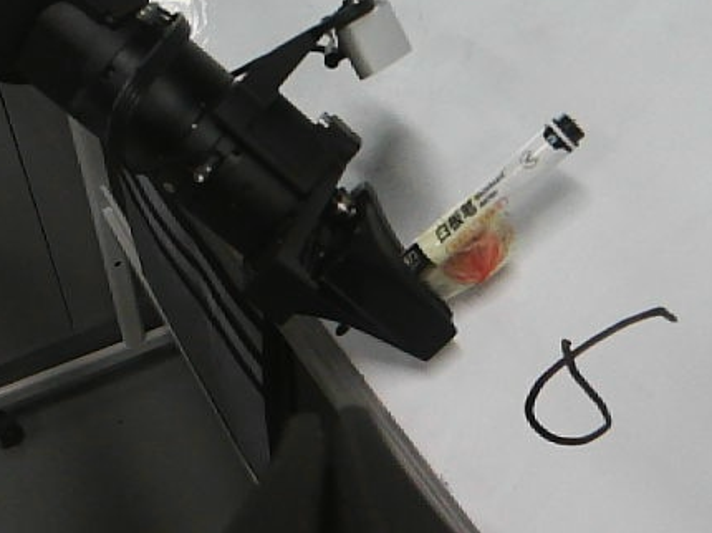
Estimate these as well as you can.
Q: is pixel (313,211) further away than 9 inches from cam
A: Yes.
Q: please estimate depth for pixel (192,83)
Use inches. Tell me briefly.
A: Close to 12.8 inches.
Q: From this vantage point, how far off is pixel (557,249) (inches)? Tell me briefly.
A: Looks like 13.9 inches.
Q: I want to know how far pixel (247,321) is from the camera. Use inches. Answer in a sentence.
A: It's roughly 24.7 inches from the lens.
Q: what depth is pixel (628,70) at
Use inches. Answer in a sentence.
A: Pixel (628,70) sits about 14.4 inches away.
Q: Please determine how far apart pixel (247,321) and pixel (628,70) are. Use inches. Tell me briefly.
A: Somewhere around 14.1 inches.
Q: Could you check if pixel (287,161) is closer to the camera than 27 inches?
A: Yes.
Q: Where along the depth axis is pixel (182,75), counting from the camera (inches)? Tell me briefly.
A: 12.8 inches, roughly.
